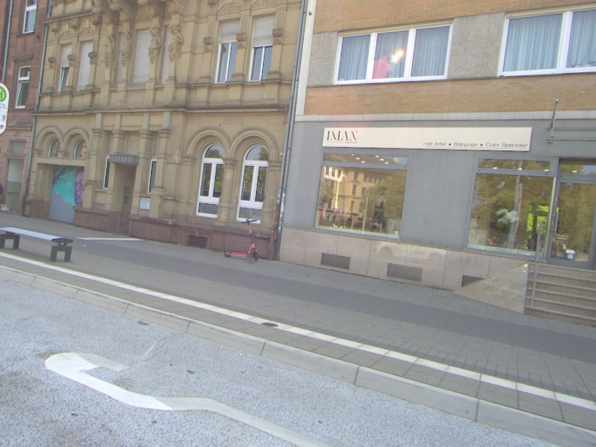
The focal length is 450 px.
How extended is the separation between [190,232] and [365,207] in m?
7.56

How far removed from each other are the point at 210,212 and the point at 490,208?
10277 millimetres

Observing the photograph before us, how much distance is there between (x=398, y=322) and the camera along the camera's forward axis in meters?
7.26

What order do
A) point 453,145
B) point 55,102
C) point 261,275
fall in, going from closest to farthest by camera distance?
point 261,275
point 453,145
point 55,102

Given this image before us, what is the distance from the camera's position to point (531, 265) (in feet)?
36.1

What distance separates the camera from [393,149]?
42.5 feet

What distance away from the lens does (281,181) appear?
14.3 m

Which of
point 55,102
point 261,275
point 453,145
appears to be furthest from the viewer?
point 55,102

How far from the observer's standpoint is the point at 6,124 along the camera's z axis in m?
9.68

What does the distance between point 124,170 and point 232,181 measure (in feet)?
17.4

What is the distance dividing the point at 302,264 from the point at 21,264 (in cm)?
832

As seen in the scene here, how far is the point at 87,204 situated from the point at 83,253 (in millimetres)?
7911

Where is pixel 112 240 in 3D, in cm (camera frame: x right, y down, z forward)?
(-633, 55, 1453)

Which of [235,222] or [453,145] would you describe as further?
[235,222]

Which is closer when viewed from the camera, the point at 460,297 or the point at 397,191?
the point at 460,297

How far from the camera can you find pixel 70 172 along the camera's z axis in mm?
19925

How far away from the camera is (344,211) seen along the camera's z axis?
19432mm

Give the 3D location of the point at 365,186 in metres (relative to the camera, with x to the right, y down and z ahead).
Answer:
(2.76, -1.47, 19.12)

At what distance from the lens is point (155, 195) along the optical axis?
15891 mm

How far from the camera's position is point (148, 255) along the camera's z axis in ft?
38.0

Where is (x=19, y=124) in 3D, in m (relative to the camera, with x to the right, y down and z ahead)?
(-13.60, -4.68, 20.40)

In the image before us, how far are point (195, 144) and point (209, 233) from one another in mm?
3237

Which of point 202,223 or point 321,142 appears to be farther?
point 202,223
